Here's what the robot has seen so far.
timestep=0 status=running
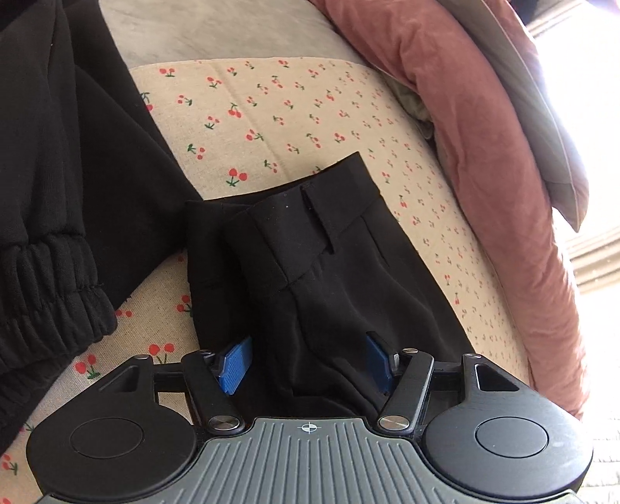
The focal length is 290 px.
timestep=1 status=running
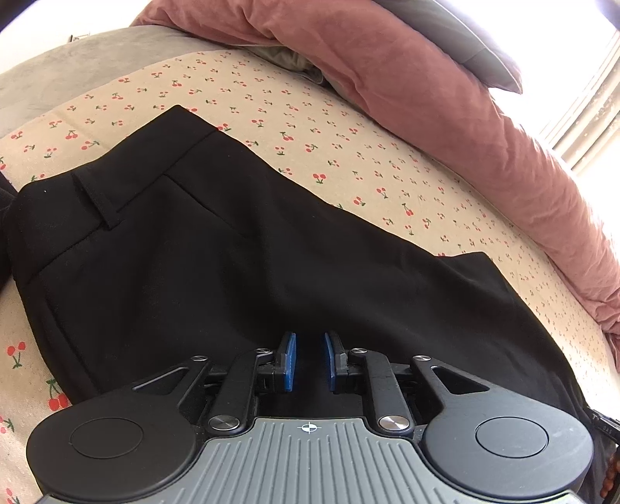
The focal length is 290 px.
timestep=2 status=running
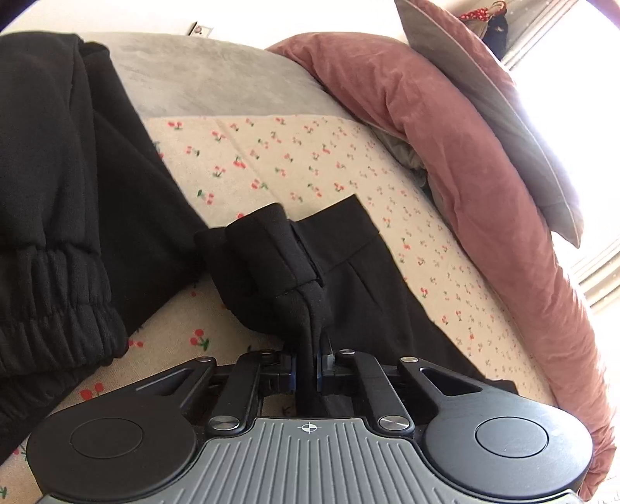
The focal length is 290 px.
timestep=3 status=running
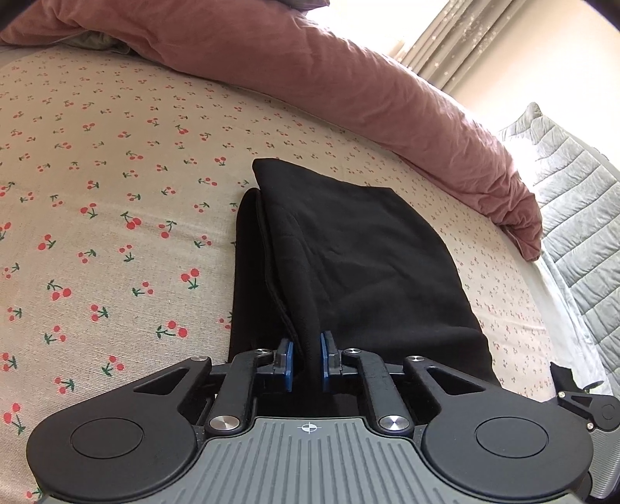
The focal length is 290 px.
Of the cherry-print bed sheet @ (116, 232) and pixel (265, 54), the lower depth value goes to the cherry-print bed sheet @ (116, 232).
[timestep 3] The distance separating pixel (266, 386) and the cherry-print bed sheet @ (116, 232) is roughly 15.7 centimeters.
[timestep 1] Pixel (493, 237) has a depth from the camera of 39.3 centimeters.
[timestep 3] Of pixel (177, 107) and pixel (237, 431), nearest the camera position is pixel (237, 431).
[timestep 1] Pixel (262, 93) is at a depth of 33.2 centimeters.
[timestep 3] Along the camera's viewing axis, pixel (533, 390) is 33.0 centimeters out.
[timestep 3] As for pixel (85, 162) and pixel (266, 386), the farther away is pixel (85, 162).
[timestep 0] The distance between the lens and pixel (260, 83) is 24.1 centimeters.
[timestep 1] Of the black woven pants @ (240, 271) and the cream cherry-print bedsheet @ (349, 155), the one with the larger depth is the cream cherry-print bedsheet.
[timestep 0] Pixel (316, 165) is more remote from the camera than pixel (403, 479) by 21.6 centimeters.
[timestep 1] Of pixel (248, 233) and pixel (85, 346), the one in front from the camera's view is pixel (85, 346).
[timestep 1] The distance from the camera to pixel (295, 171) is 26.4 centimeters.
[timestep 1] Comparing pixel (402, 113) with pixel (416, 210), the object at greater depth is pixel (402, 113).
